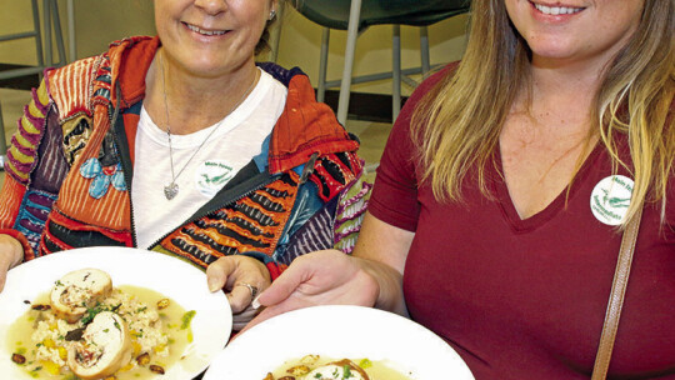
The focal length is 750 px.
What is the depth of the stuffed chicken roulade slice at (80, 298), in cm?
128.3
